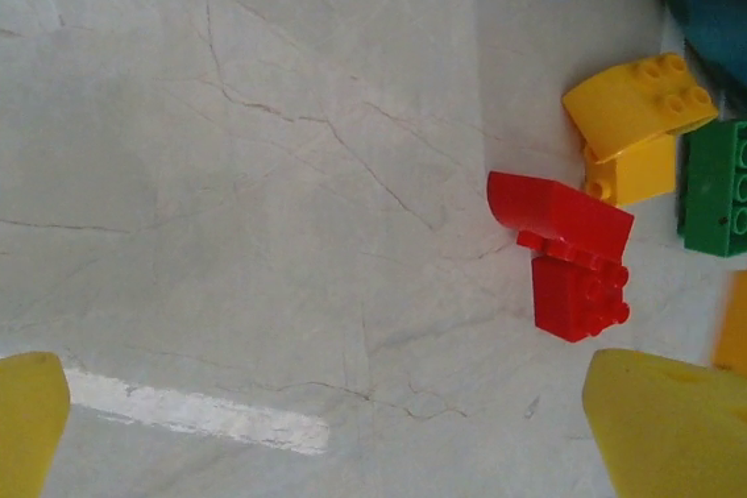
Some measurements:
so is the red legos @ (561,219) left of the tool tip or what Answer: nope
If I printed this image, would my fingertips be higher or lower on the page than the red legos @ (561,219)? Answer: lower
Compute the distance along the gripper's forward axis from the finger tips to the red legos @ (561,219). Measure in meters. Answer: 0.09 m
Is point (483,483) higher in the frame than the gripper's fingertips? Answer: nope
